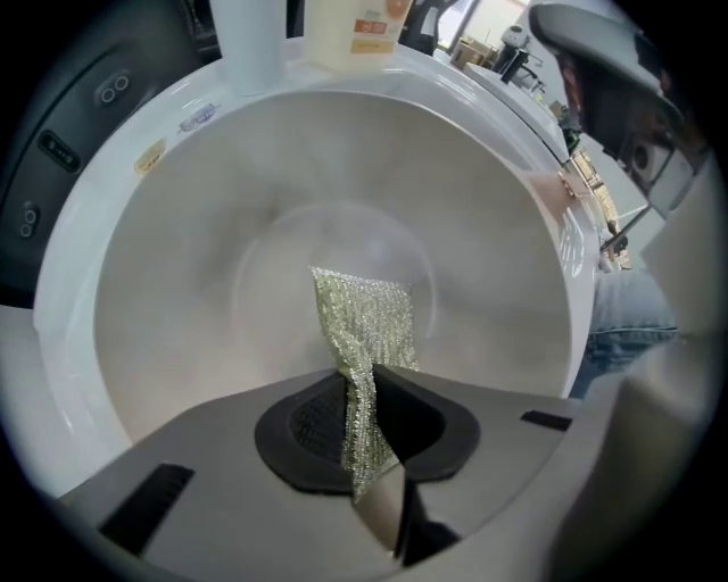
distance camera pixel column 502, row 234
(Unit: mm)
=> 119 mm.
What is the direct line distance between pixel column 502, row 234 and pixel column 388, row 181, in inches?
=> 4.5 in.
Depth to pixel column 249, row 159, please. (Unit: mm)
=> 112 mm.
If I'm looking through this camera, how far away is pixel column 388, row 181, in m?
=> 0.151 m.
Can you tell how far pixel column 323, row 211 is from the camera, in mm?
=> 165 mm.
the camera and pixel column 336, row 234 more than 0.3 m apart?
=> No.
